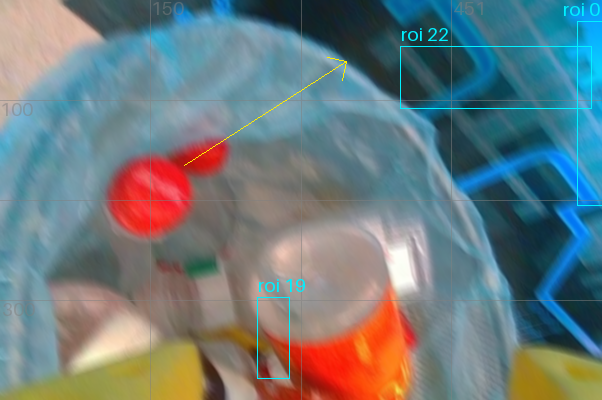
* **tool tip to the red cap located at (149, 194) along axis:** 10.2 cm.
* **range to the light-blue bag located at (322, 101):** 24.9 cm.
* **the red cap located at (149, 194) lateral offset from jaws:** 8.0 cm to the left.
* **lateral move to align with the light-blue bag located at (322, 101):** 1.7 cm to the left.
